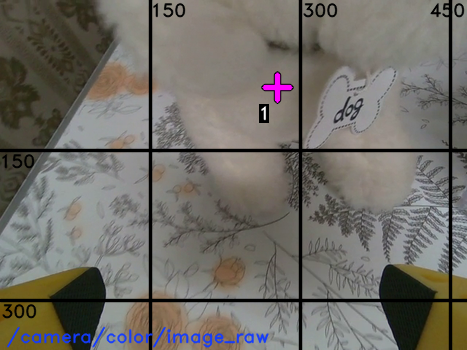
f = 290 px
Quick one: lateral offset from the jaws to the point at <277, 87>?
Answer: 1.4 cm right.
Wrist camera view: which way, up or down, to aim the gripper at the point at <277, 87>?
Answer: Up.
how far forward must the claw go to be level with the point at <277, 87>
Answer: 4.3 cm.
